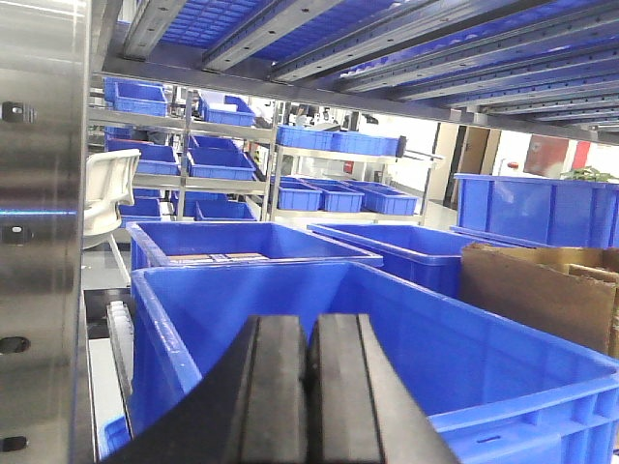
Q: Locate a large blue tote with one point. Answer 'null' if you can't see it.
A: <464, 358>
Q: is point <539, 220> behind point <257, 80> depth-wise
(Y/N)
A: Y
Q: please estimate depth for point <536, 111>
Use mm. Reply in plain English.
A: It's 1223 mm away.
